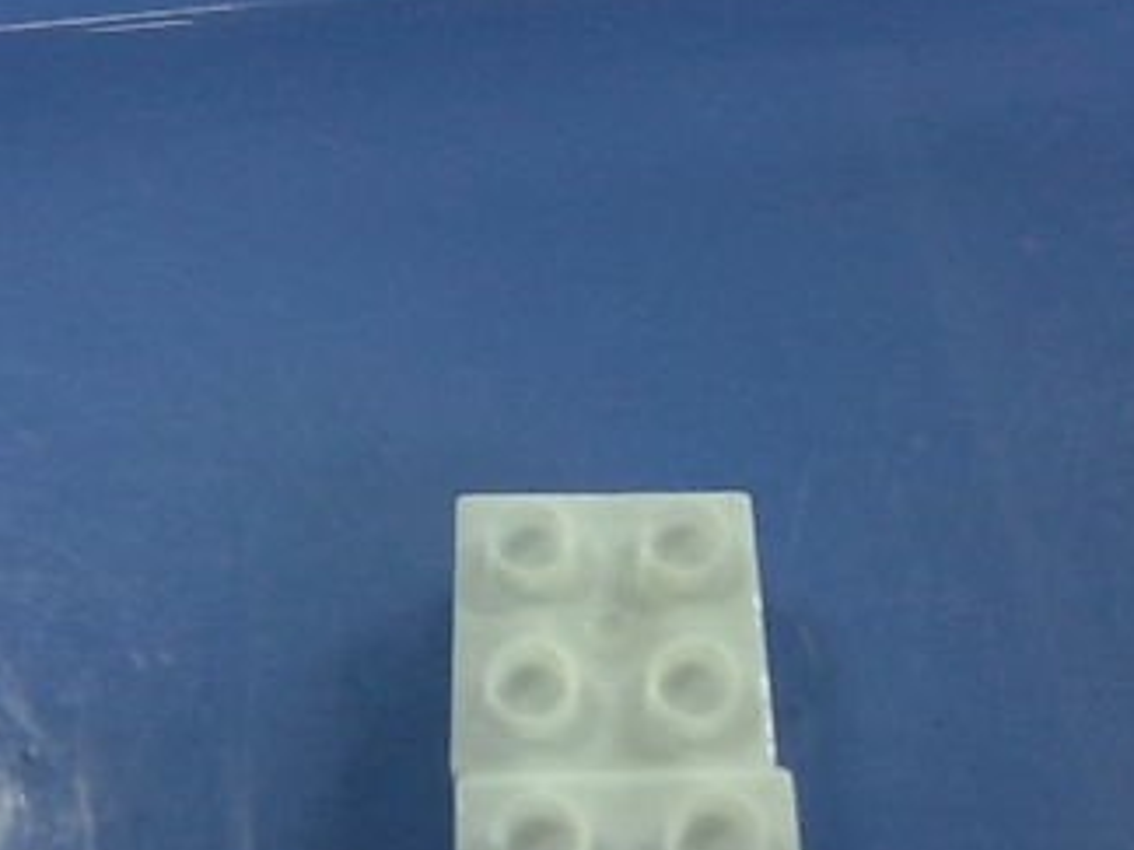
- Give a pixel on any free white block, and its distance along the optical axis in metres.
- (607, 631), 0.168 metres
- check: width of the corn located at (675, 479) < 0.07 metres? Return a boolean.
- I don't see any corn in this image.
